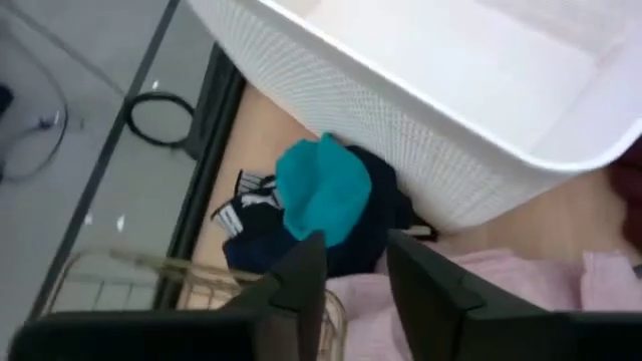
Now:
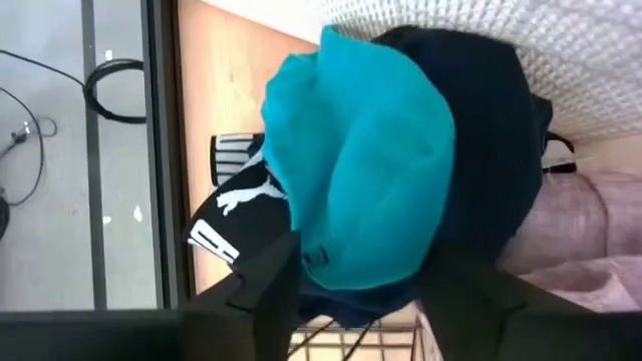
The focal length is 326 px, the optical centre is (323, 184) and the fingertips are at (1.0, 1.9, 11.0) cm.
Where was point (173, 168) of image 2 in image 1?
[207, 180]
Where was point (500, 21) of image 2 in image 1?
[393, 159]
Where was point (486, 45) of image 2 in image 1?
[387, 166]
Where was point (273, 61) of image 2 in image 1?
[292, 139]
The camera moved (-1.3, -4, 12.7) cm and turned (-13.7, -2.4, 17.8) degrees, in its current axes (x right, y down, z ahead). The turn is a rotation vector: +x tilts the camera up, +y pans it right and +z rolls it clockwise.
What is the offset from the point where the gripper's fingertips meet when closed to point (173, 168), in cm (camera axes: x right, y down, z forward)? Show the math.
Same point in image 1: (207, 180)
Lens distortion: small
With the camera's turn undone = (207, 180) rotated by (13.7, 2.4, -17.8) degrees = (212, 137)
Shift in x = 212 - 173 = 39 px
Pixels from centre = 212 - 323 = -111 px
Depth = (focal length · move right - pixels from centre · move ahead) / shift = (326 · (-1.3) - (-111) · 12.7) / 39 = (-423.8 - (-1409.7)) / 39 = 985.9 / 39 = 25.3 cm
Right of the camera = (x - centre x) · depth / focal length = (173 - 323) · 25.3 / 326 = -11.6 cm
Down from the camera = (y - centre y) · depth / focal length = (168 - 184) · 25.3 / 326 = -1.2 cm
From the fingertips = (right, down, depth) - fingertips = (-11.6, -1.2, 25.3) - (1.0, 1.9, 11.0) = (-12.6, -3.1, 14.3) cm
Is that point where the fingertips would close? no
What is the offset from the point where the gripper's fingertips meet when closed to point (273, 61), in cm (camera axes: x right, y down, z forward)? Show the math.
Same point in image 1: (292, 139)
Lens distortion: small
With the camera's turn undone = (292, 139) rotated by (13.7, 2.4, -17.8) degrees = (279, 67)
Shift in x = 279 - 273 = 6 px, too small to triangulate
Depth ≈ 23.9 cm
Right of the camera = (x - centre x) · depth / focal length = (273 - 323) · 23.9 / 326 = -3.7 cm
Down from the camera = (y - centre y) · depth / focal length = (61 - 184) · 23.9 / 326 = -9.0 cm
From the fingertips = (right, down, depth) - fingertips = (-3.7, -9.0, 23.9) - (1.0, 1.9, 11.0) = (-4.7, -10.9, 12.9) cm
Is that point where the fingertips would close? no
